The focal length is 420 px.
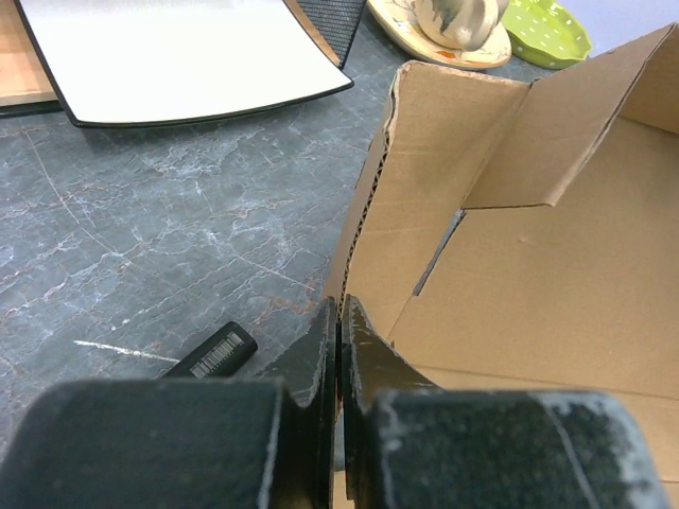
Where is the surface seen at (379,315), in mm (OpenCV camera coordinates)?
(17, 30, 209)

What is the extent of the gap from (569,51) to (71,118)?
646 millimetres

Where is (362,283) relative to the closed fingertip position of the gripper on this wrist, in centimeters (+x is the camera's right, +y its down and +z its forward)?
(0.9, -0.6, 3.8)

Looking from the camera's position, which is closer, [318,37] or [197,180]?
[197,180]

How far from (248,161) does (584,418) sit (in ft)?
1.050

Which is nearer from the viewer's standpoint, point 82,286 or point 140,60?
point 82,286

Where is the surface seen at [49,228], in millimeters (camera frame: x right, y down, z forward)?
(-181, -17, 251)

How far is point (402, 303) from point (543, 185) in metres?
0.108

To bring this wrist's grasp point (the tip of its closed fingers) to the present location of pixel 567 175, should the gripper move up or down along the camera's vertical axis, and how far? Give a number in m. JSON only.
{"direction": "up", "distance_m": 0.041}

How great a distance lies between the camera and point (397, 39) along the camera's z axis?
0.458 metres

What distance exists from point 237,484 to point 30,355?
24.5 cm

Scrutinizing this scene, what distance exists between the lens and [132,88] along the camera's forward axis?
0.285 metres

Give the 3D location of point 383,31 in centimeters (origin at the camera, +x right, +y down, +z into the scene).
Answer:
(4.5, -26.6, 48.8)

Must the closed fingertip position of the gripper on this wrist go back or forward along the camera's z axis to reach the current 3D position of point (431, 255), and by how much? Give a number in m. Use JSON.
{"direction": "forward", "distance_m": 0.053}

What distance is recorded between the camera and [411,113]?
0.149 meters

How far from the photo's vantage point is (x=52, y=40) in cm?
28.5

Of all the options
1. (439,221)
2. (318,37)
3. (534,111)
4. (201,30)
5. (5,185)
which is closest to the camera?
(534,111)

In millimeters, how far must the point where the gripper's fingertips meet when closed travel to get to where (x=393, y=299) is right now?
64

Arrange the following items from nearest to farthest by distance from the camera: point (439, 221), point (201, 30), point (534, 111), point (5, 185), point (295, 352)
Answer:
1. point (295, 352)
2. point (534, 111)
3. point (439, 221)
4. point (5, 185)
5. point (201, 30)

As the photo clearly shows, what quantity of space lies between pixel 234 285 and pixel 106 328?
0.251 feet

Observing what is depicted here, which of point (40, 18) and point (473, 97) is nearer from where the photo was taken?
point (473, 97)

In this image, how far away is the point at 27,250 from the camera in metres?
0.241

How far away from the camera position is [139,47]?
31.2 cm

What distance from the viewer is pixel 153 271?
10.16 inches

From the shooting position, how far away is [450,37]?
1.528ft

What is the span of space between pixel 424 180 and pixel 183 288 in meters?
0.169

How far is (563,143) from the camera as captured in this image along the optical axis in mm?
122
